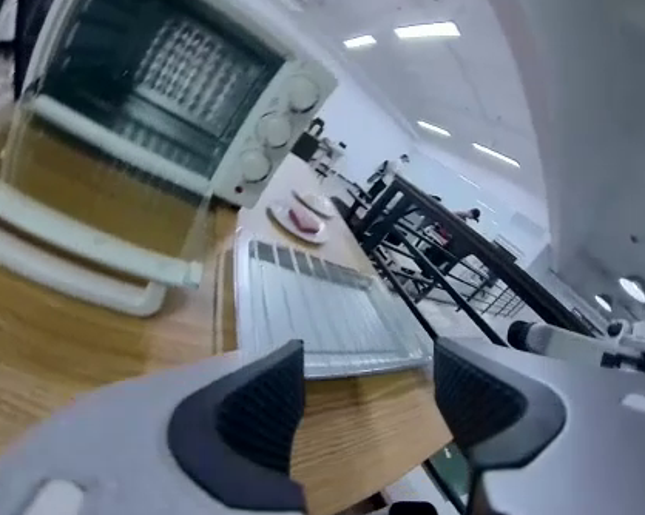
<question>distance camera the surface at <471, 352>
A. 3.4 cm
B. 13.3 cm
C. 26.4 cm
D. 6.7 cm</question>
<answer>D</answer>
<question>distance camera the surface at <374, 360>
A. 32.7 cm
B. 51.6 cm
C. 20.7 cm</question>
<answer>A</answer>
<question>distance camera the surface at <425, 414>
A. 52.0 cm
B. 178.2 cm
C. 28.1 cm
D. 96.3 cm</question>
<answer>C</answer>
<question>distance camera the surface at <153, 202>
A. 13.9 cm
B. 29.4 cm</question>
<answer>B</answer>
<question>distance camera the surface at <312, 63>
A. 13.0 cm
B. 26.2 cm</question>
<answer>B</answer>
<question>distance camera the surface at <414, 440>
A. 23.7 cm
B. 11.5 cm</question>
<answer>A</answer>
